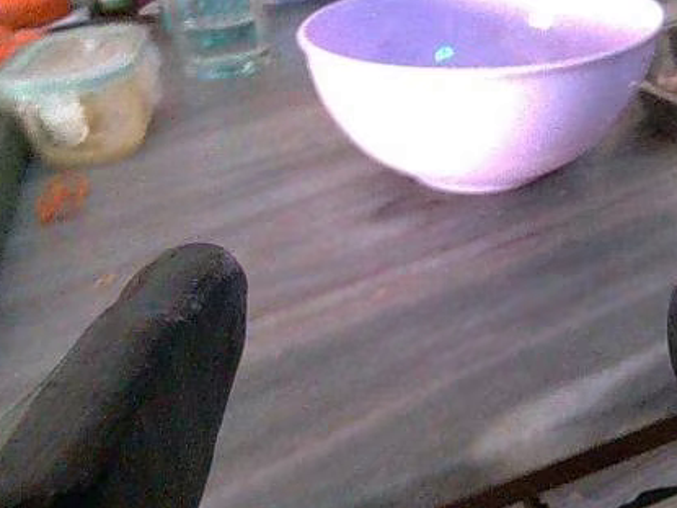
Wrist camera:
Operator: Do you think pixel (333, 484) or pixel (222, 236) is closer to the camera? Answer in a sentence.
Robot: Looking at pixel (333, 484) and pixel (222, 236), what sits nearer the lens is pixel (333, 484).
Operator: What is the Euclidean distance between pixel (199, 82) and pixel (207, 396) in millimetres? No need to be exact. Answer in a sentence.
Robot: Taking depth into account, pixel (199, 82) and pixel (207, 396) are 370 millimetres apart.
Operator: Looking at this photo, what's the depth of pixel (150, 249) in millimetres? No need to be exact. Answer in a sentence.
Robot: The camera sees pixel (150, 249) at a depth of 259 millimetres.
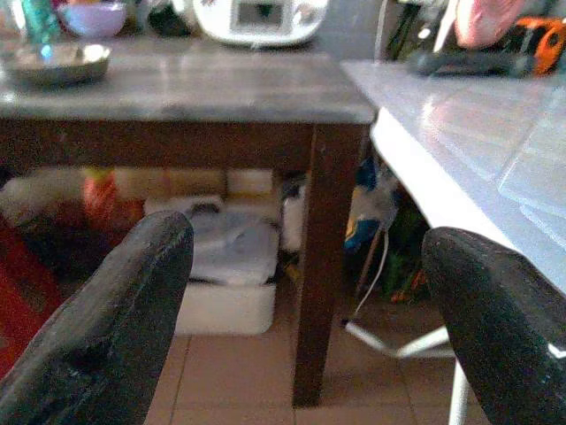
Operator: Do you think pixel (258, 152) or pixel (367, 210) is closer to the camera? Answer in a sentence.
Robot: Looking at pixel (258, 152) and pixel (367, 210), what sits nearer the lens is pixel (258, 152).
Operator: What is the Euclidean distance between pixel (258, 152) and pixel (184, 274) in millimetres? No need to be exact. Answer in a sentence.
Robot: Taking depth into account, pixel (258, 152) and pixel (184, 274) are 370 millimetres apart.
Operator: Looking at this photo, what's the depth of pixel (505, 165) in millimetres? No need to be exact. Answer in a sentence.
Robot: The camera sees pixel (505, 165) at a depth of 291 millimetres.
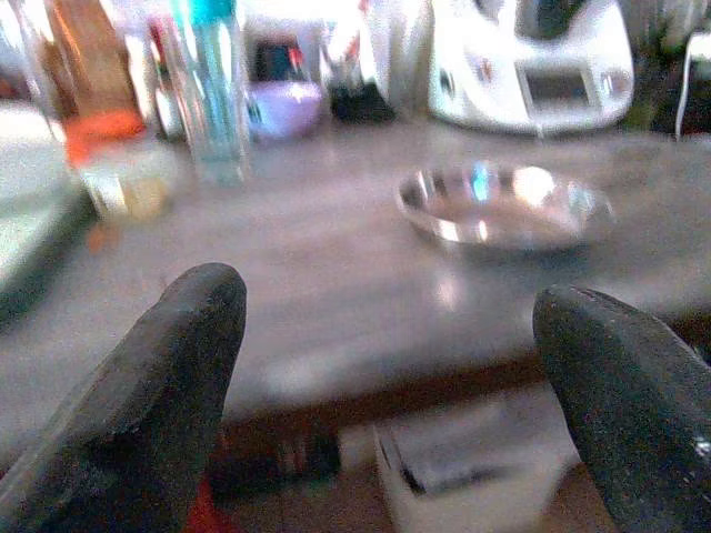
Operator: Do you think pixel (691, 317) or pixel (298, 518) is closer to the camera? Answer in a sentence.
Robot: Looking at pixel (691, 317) and pixel (298, 518), what sits nearer the lens is pixel (691, 317).
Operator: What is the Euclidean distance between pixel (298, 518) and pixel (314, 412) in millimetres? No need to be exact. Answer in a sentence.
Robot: Taking depth into account, pixel (298, 518) and pixel (314, 412) are 800 millimetres apart.
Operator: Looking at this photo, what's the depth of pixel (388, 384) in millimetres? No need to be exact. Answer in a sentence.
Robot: The camera sees pixel (388, 384) at a depth of 233 millimetres.
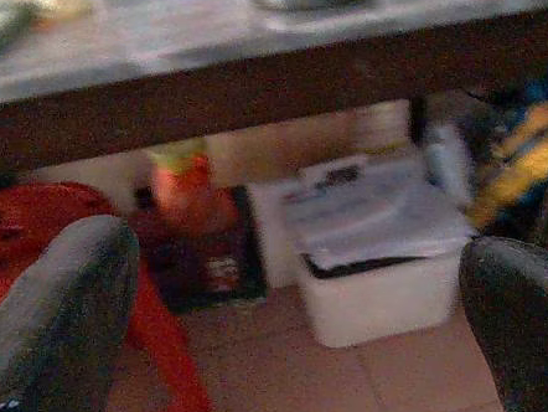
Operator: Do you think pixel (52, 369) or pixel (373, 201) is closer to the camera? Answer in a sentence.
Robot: Looking at pixel (52, 369) and pixel (373, 201), what sits nearer the lens is pixel (52, 369).
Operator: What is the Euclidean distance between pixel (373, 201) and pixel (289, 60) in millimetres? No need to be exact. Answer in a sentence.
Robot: Taking depth into account, pixel (373, 201) and pixel (289, 60) are 600 millimetres apart.
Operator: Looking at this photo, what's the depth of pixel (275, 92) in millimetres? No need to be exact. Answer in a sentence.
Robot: The camera sees pixel (275, 92) at a depth of 489 millimetres.
